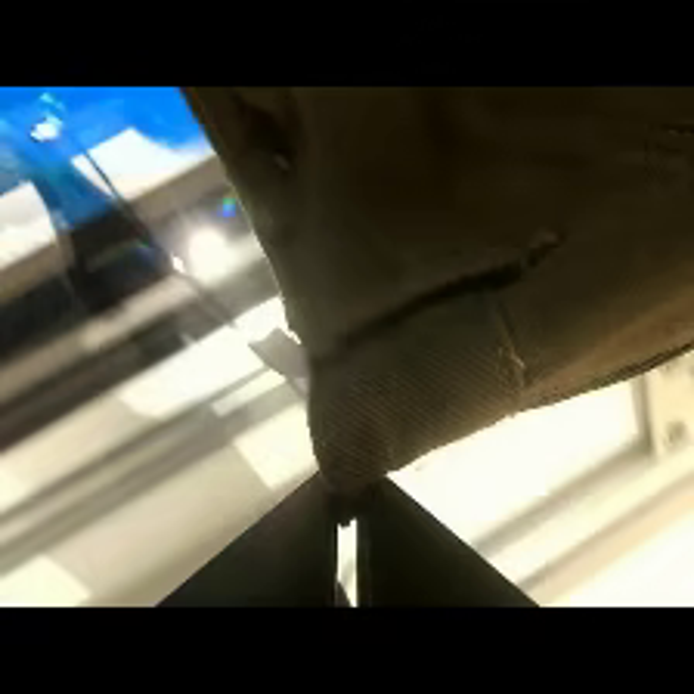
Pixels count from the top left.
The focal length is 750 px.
pixel column 140, row 289 z distance from camera (cm): 30.0
pixel column 667, row 441 range from camera (cm): 48.6
camera depth of pixel column 122, row 426 (cm): 33.2
camera depth of pixel column 134, row 494 (cm): 35.6
pixel column 218, row 419 z-depth (cm): 34.9
closest to lens, pixel column 187, row 426 or pixel column 97, row 264: pixel column 97, row 264
